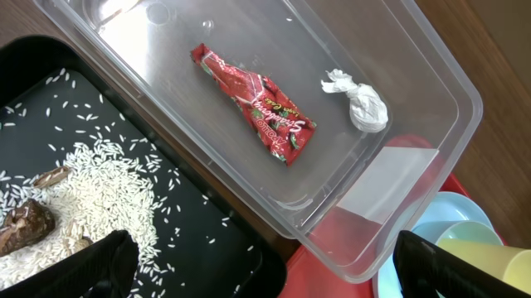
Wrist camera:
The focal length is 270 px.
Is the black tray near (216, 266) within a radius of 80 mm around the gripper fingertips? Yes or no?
No.

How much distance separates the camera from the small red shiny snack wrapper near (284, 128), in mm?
260 mm.

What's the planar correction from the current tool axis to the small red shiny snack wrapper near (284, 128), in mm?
19 mm to the right and 24 mm down.

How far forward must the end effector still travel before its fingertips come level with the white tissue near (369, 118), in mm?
185 mm.

